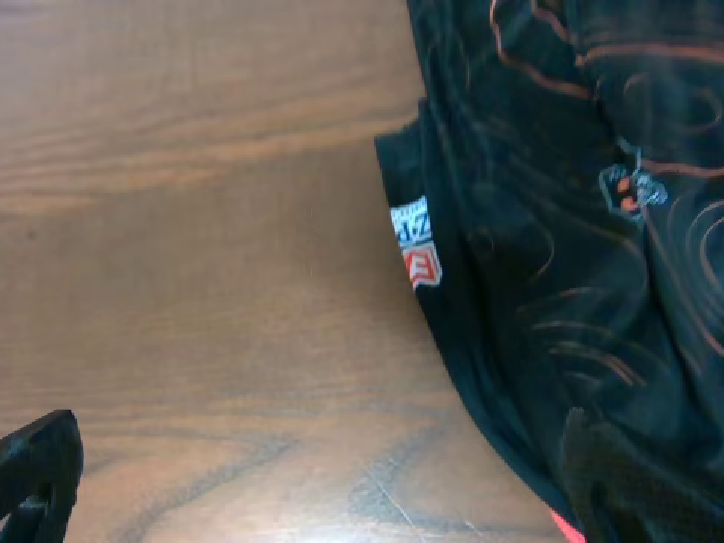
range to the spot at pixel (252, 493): 26.1 cm
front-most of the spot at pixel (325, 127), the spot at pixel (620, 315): the spot at pixel (620, 315)
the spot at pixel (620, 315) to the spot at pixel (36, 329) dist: 35.0 cm
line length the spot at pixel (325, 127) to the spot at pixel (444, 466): 22.0 cm
